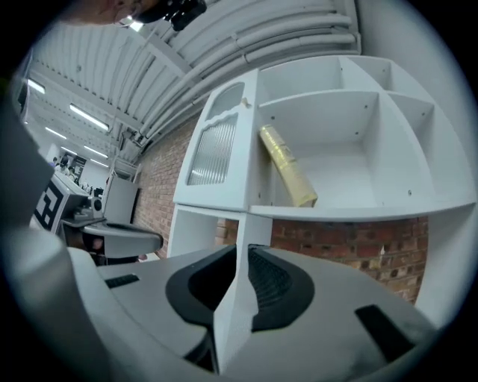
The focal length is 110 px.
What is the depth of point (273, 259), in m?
0.073
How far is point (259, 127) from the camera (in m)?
0.299
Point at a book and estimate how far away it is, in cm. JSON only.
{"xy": [287, 168], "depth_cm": 22.0}
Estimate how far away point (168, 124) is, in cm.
150.5
